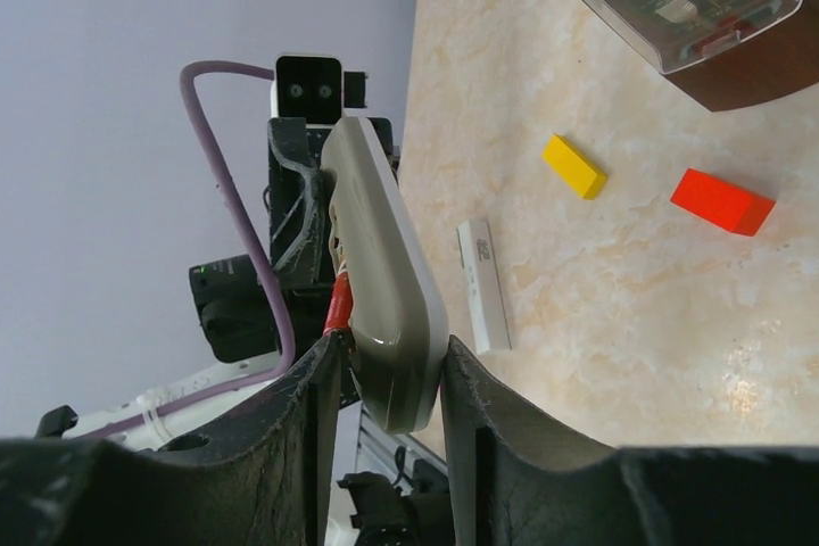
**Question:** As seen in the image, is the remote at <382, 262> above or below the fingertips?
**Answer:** above

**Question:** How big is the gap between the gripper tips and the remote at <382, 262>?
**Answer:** roughly 1.1 inches

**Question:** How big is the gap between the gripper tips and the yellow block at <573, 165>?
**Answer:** roughly 13.8 inches

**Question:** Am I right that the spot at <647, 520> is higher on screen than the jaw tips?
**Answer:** no

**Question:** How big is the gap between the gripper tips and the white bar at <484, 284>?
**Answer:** roughly 15.7 inches

